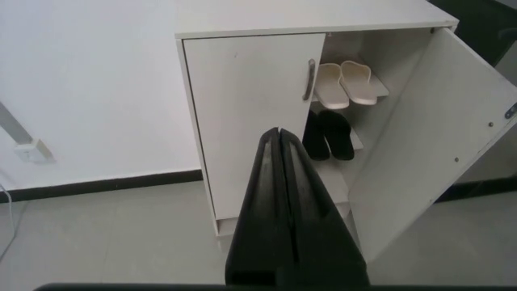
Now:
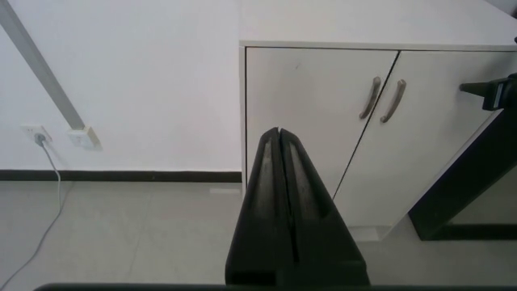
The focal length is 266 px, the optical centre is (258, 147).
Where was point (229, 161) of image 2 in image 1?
[192, 160]
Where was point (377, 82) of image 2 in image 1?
[312, 64]
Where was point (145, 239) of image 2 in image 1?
[114, 249]
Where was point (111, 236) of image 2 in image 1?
[75, 251]
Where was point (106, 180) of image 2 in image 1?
[64, 195]
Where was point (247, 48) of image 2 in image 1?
[184, 40]
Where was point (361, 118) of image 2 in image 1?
[304, 99]
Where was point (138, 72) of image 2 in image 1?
[84, 77]
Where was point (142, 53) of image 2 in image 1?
[86, 57]
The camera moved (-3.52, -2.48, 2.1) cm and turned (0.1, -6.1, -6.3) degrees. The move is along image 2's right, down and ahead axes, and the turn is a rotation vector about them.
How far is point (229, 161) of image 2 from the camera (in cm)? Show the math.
In image 1: (192, 160)
Lens distortion: small
Corrected for the turn = (192, 160) rotated by (-0.1, 6.1, 6.3) degrees = (220, 155)
Parallax in x = 220 - 229 = -9 px, too small to triangulate
Estimated depth ~ 102.0 cm
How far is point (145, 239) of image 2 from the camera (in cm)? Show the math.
In image 1: (114, 249)
Lens distortion: small
Corrected for the turn = (114, 249) rotated by (-0.1, 6.1, 6.3) degrees = (139, 230)
Parallax in y = 230 - 239 = -9 px, too small to triangulate
Estimated depth ~ 94.6 cm
